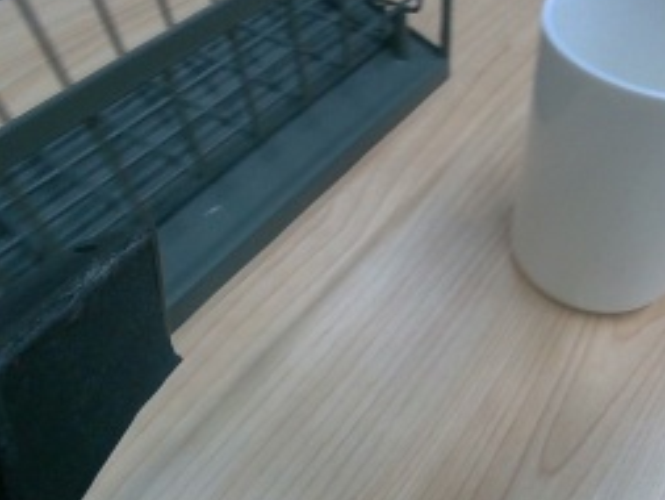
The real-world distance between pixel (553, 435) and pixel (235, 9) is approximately 17.2 cm.
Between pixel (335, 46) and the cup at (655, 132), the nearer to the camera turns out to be the cup at (655, 132).
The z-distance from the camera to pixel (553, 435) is 18.4 cm.
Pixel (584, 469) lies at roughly 17.6 cm from the camera.
